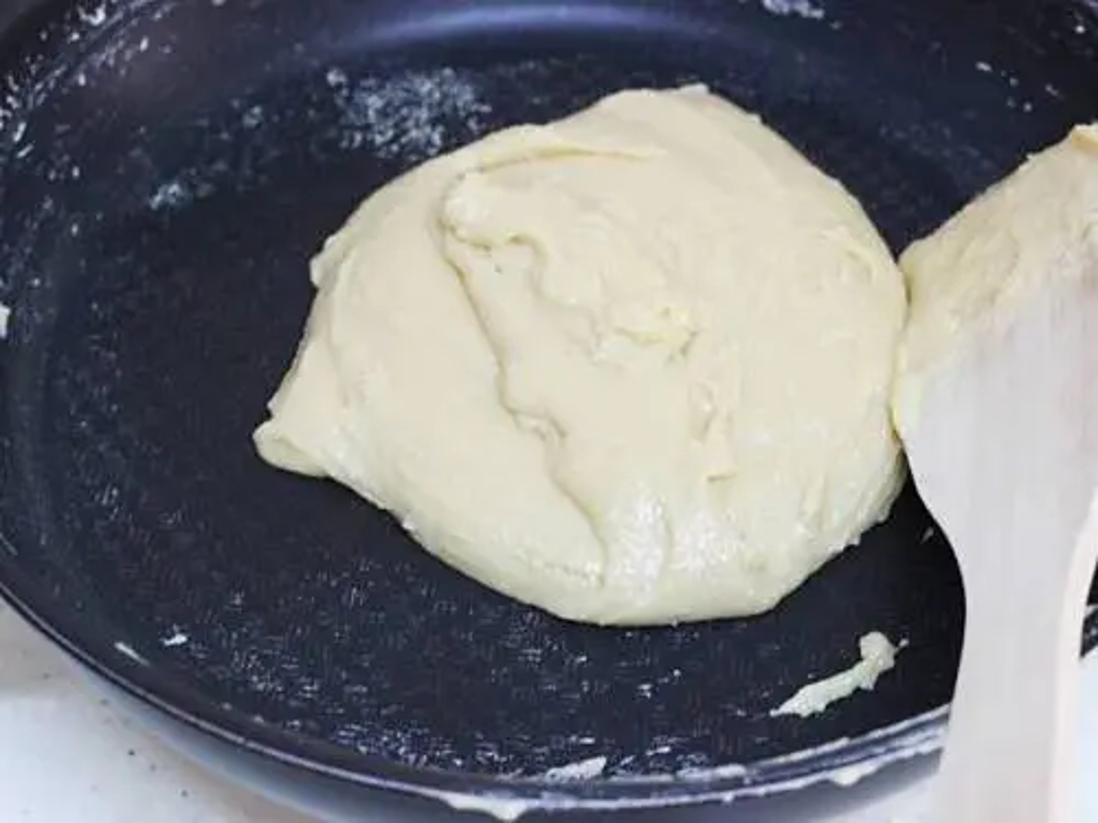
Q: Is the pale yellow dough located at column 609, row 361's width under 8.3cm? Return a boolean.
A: false
